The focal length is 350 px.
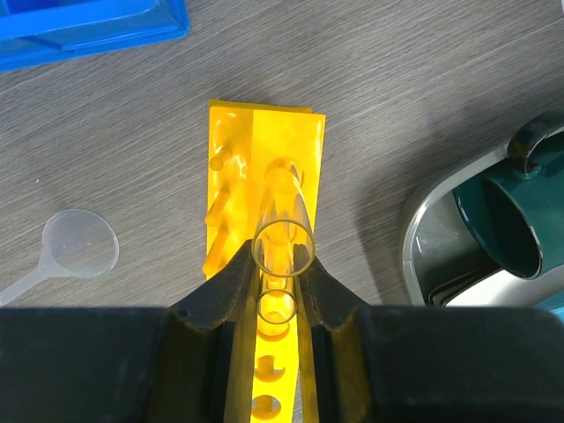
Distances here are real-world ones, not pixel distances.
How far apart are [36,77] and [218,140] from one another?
144 mm

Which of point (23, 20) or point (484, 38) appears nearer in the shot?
point (23, 20)

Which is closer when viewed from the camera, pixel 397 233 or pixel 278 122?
pixel 278 122

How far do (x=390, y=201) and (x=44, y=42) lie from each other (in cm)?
26.8

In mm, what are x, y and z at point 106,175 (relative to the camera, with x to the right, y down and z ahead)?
(-142, -28, 275)

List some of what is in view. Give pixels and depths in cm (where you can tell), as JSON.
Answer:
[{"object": "thin glass tube", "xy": [284, 231]}, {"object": "yellow tube rack", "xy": [265, 150], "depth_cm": 18.1}, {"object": "teal mug", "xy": [498, 216], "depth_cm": 27.7}]

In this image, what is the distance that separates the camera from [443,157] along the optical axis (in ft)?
0.922

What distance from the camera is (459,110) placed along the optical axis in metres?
0.271

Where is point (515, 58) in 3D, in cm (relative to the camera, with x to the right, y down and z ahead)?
(17.8, -11.7, 26.2)

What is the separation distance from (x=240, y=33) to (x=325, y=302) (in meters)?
0.230

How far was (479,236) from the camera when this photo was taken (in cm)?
28.8

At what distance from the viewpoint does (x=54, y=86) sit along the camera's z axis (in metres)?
0.256

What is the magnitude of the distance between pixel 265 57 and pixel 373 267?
195 millimetres

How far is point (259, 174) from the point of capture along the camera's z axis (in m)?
0.185

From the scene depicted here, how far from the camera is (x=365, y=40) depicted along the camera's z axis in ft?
0.837

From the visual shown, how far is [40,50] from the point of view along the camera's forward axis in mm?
225

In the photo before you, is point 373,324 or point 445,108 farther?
point 445,108

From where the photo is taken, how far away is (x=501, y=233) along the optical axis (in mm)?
273
